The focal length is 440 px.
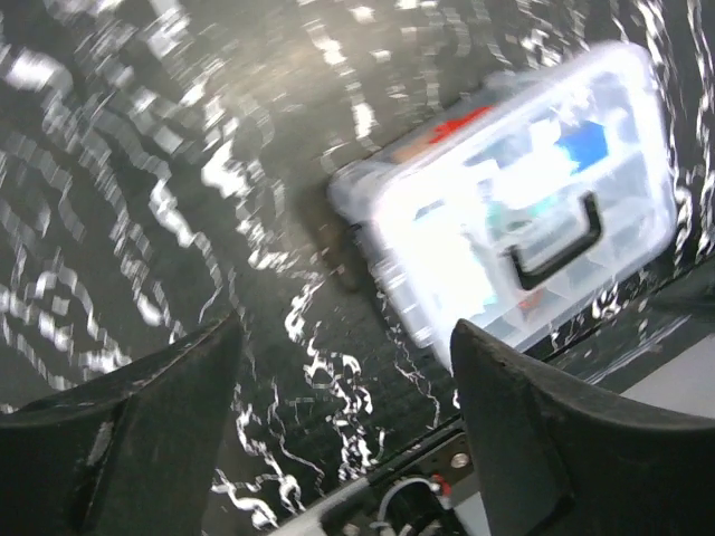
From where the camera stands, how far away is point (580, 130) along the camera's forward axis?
11.48 inches

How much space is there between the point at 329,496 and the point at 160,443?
17.85 inches

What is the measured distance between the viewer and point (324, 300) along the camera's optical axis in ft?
1.35

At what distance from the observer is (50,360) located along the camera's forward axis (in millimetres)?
350

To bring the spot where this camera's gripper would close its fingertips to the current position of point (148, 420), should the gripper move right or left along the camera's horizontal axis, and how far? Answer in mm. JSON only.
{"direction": "left", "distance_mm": 36}

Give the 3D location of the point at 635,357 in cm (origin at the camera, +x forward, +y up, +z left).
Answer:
(58.3, -11.7, -38.4)

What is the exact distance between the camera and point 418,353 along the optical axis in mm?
466

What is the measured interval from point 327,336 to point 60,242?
0.771ft

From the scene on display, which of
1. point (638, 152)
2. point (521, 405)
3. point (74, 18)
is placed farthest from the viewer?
point (638, 152)

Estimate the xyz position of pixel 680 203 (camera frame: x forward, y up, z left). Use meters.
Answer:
(0.525, 0.081, -0.402)

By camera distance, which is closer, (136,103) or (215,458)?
(215,458)

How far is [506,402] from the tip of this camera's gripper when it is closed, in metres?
0.07

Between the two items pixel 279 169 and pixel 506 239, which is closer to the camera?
pixel 506 239

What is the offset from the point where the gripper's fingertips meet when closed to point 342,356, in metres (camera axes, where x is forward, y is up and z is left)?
(0.287, -0.066, 0.005)

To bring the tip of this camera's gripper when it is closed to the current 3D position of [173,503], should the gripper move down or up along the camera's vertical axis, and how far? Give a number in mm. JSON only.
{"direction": "down", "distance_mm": 32}

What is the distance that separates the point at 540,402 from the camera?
8.0 centimetres

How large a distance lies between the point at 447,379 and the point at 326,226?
0.23 metres

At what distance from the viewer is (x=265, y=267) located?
0.38m

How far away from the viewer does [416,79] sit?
37.7 cm

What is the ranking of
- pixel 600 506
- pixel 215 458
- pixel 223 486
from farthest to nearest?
pixel 223 486, pixel 215 458, pixel 600 506

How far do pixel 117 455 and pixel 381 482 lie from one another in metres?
0.48

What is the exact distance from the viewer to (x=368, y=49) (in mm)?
357

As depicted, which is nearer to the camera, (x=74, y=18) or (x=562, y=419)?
(x=562, y=419)

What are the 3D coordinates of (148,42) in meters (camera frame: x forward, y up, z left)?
(0.308, 0.162, 0.143)

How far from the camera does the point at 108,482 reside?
0.07m

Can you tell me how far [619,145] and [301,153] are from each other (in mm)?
238

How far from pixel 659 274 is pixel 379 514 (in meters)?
0.46
